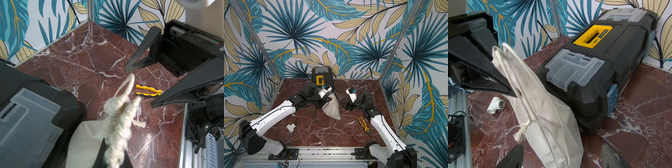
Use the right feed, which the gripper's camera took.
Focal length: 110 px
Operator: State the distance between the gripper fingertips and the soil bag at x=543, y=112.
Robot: 0.05 metres
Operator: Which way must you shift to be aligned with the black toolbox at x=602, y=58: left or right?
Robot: right
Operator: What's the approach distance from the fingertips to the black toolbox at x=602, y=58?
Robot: 0.20 metres
